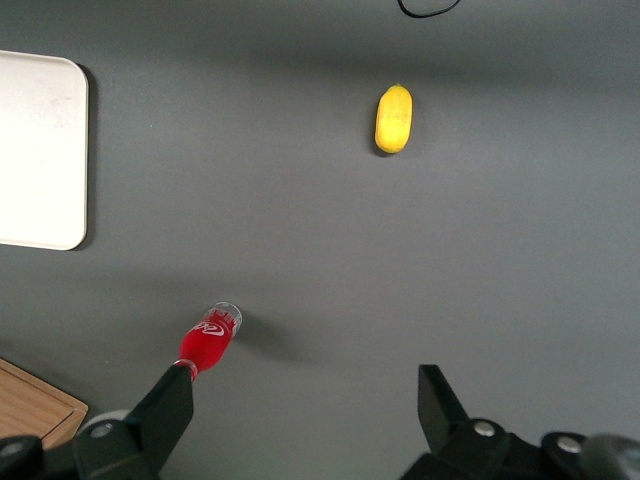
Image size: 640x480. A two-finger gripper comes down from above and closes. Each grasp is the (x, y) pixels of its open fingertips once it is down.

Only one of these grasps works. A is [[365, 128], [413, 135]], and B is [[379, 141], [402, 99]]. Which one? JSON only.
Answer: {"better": "A", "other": "too_narrow"}

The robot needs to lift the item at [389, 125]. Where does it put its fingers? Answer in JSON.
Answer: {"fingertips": [[367, 119], [414, 121]]}

